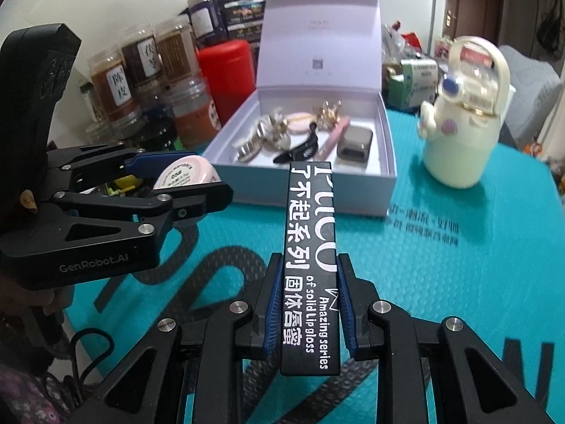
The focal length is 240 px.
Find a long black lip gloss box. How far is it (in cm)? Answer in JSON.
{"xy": [309, 351], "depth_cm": 8.4}
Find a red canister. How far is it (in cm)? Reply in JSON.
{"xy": [226, 64], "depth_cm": 33.6}
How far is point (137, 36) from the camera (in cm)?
23.3
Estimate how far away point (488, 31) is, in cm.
218.9
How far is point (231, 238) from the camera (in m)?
0.252
